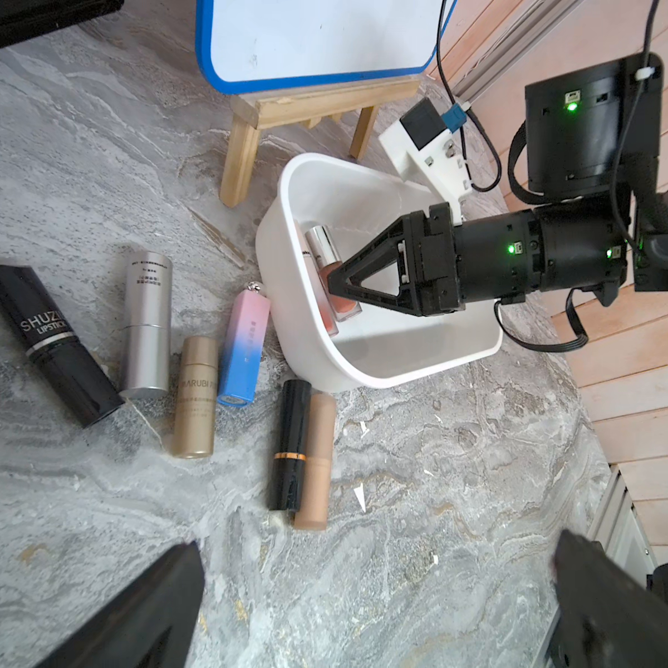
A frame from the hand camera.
What would it take, sideways and vertically, for the arm to point at the small black lipstick at column 14, row 288? -> 16.1 cm to the left and 3.3 cm up to line up with the small black lipstick at column 14, row 288.
Please say distance from gripper finger tip until the white storage box at column 325, row 358. -> Roughly 13.9 cm.
How much more must the gripper move forward for its fingers to be level with the small black lipstick at column 14, row 288? -> The small black lipstick at column 14, row 288 is 9.6 cm ahead.
